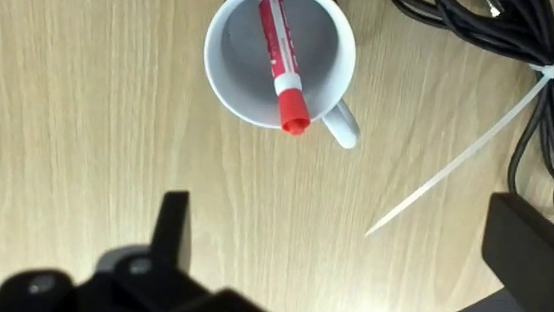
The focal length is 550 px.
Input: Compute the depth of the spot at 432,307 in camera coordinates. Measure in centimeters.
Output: about 53.2 cm
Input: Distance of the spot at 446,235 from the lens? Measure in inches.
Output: about 19.6 in
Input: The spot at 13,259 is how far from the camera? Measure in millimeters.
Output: about 518 mm
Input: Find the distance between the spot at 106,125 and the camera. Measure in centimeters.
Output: about 45.8 cm
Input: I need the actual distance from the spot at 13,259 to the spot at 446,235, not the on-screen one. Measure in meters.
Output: about 0.406 m
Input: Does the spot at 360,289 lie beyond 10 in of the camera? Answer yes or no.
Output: yes
